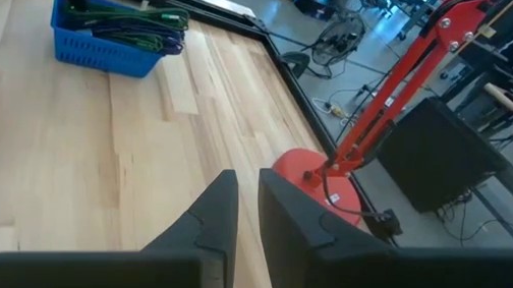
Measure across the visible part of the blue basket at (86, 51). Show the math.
Actual size ≈ 14.1 cm
Edge pixels: (51, 21), (143, 76)
Size in pixels = √((143 - 51)² + (76 - 21)²) = 107 px
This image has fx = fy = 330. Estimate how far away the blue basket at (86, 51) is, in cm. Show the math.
Distance from the camera = focal length · actual size / size in pixels = 330 · 14.1 / 107 = 43.5 cm
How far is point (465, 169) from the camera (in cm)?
211.4
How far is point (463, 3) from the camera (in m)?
0.295
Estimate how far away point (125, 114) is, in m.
0.439
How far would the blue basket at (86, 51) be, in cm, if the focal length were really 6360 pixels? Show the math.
Distance from the camera = focal length · actual size / size in pixels = 6360 · 14.1 / 107 = 838.1 cm
